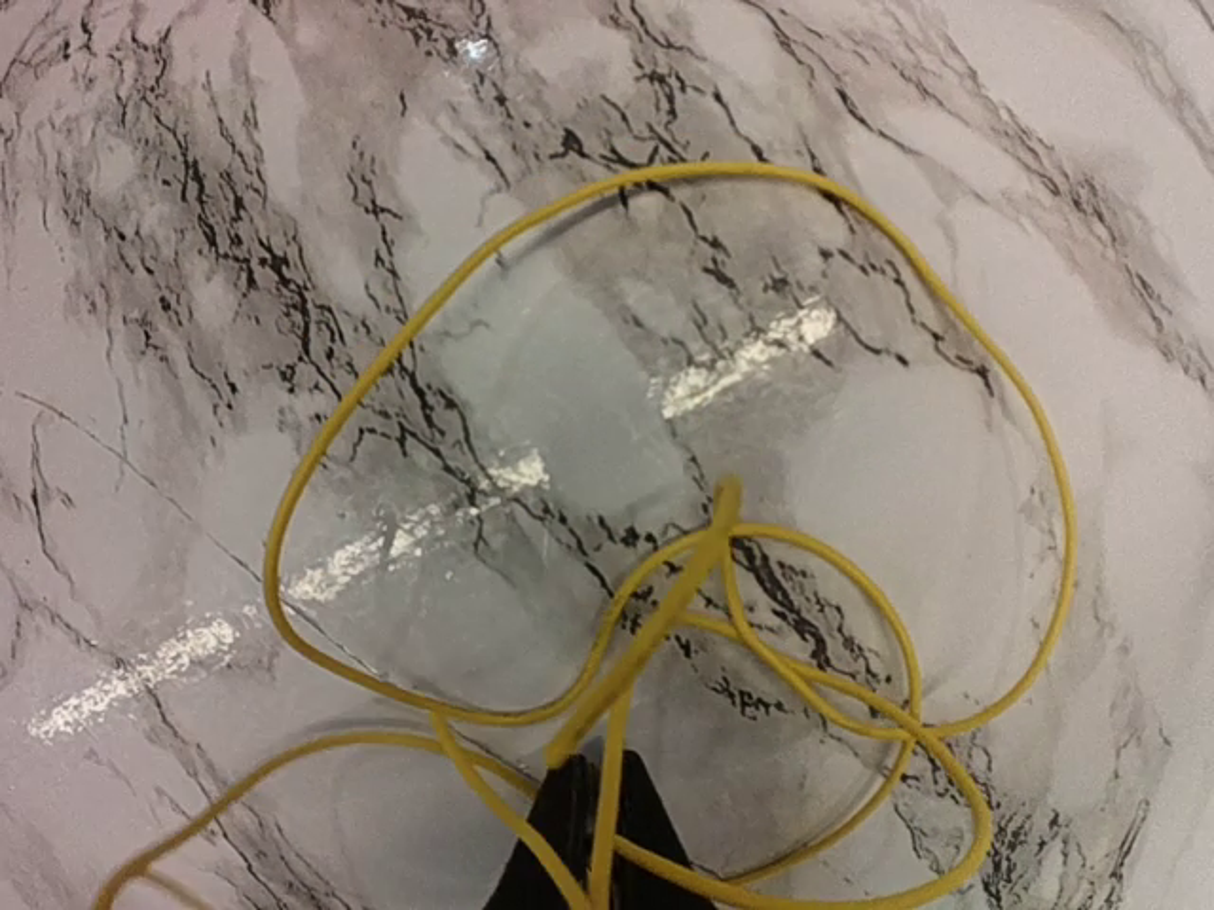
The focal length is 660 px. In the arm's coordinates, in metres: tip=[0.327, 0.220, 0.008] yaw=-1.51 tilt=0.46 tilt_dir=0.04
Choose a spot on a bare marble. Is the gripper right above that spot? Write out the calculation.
Bare marble: pixel (241, 184)
Going straight down, the gripper lands at: (598, 781)
Error right in the picture ≈ -0.060 m
Error up in the picture ≈ 0.098 m
Picture right, in the arm's axes = (cos(yaw), sin(yaw)) = (cos(-1.51), sin(-1.51)) = (0.061, -0.998)
Picture up, in the arm's axes = (-sin(yaw), cos(yaw)) = (0.998, 0.061)
Move = error right × picture right + error up × picture up = -0.060 × (0.061, -0.998) + 0.098 × (0.998, 0.061) = (0.094, 0.066) m
Target = tip + move = (0.327, 0.220) + (0.094, 0.066) = (0.421, 0.286) m
Distance to move = √(0.094² + 0.066²) = 0.115 m
Lined up (within 0.02 m)? 0.115 ≥ 0.02, so no
